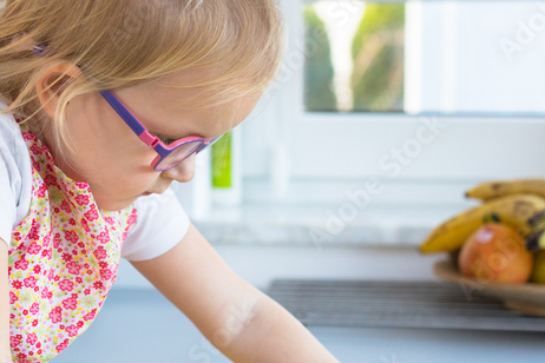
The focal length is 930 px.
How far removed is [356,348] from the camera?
1063 mm

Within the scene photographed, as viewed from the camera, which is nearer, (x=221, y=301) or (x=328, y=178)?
(x=221, y=301)

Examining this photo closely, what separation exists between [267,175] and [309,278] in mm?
274

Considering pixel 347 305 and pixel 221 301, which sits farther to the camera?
pixel 347 305

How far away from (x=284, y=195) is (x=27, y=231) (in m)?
0.85

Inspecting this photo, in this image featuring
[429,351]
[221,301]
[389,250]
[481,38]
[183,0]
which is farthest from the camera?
[481,38]

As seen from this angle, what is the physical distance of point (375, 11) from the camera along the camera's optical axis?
5.39 feet

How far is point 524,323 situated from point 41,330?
612 millimetres

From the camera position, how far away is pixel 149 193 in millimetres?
742

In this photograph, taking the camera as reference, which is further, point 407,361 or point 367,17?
point 367,17

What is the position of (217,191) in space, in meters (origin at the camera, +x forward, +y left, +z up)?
(1.49, 0.09, -0.02)

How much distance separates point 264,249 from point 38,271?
67 cm

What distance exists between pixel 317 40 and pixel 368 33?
0.09 metres

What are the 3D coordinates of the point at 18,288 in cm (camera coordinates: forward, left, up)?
(73, 20, -9)

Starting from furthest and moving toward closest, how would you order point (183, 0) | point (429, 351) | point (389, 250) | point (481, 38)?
point (481, 38)
point (389, 250)
point (429, 351)
point (183, 0)

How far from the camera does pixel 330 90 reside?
5.46 ft

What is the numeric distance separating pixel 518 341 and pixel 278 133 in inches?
25.4

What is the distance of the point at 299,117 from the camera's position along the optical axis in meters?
1.62

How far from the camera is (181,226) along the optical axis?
0.87 metres

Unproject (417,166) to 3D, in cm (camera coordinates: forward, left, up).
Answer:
(159, -25, 2)

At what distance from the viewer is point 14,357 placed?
2.42ft

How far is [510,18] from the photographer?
5.32ft

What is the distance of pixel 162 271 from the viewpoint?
2.88 ft
